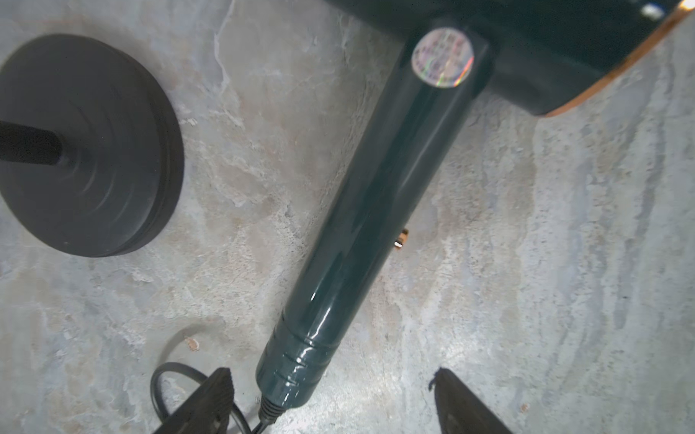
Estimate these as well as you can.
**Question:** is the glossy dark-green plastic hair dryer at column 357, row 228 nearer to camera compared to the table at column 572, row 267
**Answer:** yes

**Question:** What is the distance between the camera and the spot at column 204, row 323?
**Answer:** 157 mm

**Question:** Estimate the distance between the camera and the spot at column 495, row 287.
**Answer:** 144 mm

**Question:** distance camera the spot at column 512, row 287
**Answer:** 143 mm

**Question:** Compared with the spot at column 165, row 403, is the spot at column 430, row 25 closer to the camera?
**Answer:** yes

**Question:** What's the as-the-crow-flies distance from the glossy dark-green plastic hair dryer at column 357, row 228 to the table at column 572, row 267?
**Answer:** 119 mm

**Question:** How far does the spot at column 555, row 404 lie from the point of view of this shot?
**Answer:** 147 mm

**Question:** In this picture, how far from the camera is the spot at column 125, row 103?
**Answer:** 133 mm

